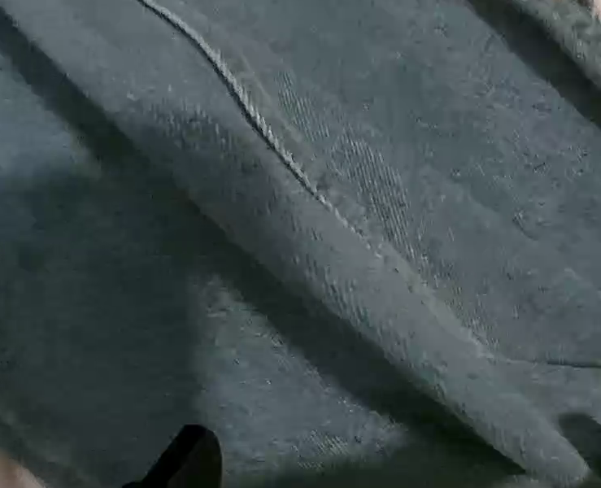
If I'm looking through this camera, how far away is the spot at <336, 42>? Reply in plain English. The spot at <336, 42> is at a depth of 148 millimetres.
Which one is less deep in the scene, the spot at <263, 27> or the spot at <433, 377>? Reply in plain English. When the spot at <263, 27> and the spot at <433, 377> are compared by distance to the camera, the closer is the spot at <433, 377>.
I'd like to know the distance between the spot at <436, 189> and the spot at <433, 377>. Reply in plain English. The distance separating the spot at <436, 189> and the spot at <433, 377> is roughly 55 millimetres.
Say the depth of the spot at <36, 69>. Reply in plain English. From the viewpoint of this photo, the spot at <36, 69> is 150 millimetres away.
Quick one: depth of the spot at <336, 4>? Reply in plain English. The distance between the lens and the spot at <336, 4> is 149 millimetres.
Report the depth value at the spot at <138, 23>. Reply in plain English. From the viewpoint of this photo, the spot at <138, 23> is 140 millimetres away.
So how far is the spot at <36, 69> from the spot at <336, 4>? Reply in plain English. The straight-line distance between the spot at <36, 69> and the spot at <336, 4> is 105 millimetres.
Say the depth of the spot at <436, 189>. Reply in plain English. The depth of the spot at <436, 189> is 140 millimetres.
